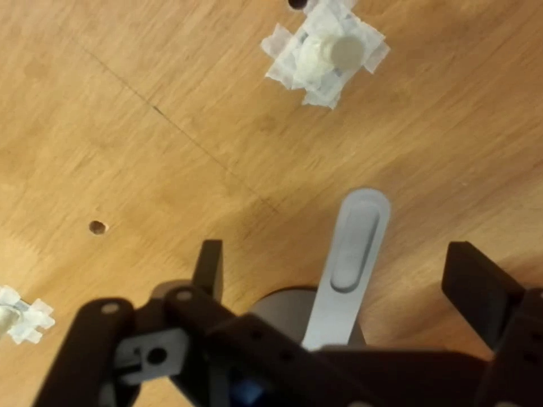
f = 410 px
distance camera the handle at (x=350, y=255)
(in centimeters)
16.6
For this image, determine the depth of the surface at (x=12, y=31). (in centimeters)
18.3
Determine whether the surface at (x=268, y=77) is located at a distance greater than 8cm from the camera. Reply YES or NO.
YES
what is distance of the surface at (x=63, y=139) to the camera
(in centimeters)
20.7
